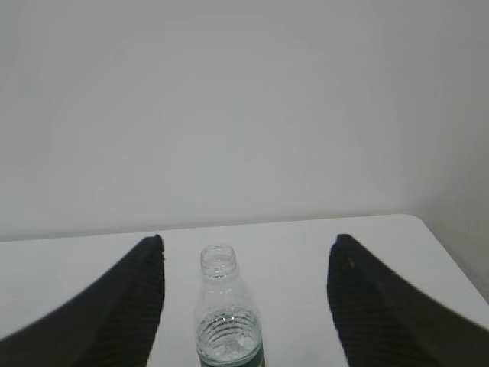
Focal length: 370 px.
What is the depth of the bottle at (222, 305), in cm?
33.2
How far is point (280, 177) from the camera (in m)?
0.629
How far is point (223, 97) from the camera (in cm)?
55.9
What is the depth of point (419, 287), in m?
0.492
